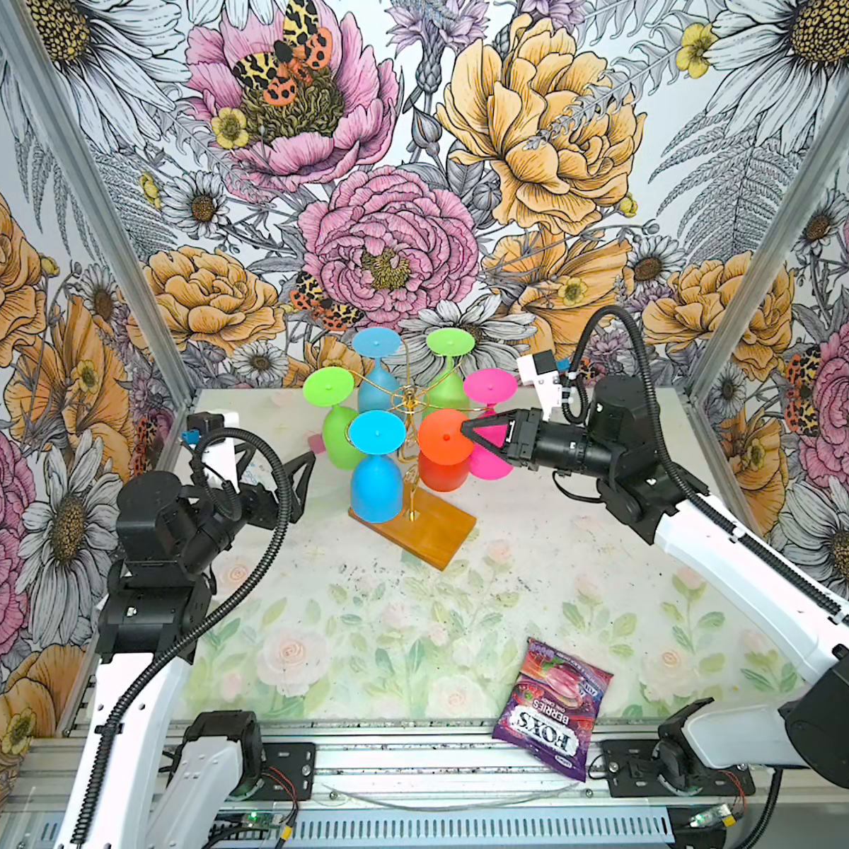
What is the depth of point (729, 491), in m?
1.12
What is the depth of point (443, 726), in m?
0.82
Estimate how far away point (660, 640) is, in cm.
88.2
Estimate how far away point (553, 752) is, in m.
0.76
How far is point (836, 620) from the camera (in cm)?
44.0
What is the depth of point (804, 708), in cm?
44.9
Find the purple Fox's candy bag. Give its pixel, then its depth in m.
(552, 709), 0.789 m
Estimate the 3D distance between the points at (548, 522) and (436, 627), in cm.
29.7
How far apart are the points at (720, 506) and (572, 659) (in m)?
0.42
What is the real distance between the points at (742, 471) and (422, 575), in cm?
72.3
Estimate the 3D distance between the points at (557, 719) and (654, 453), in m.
0.43
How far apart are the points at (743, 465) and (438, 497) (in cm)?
65.2
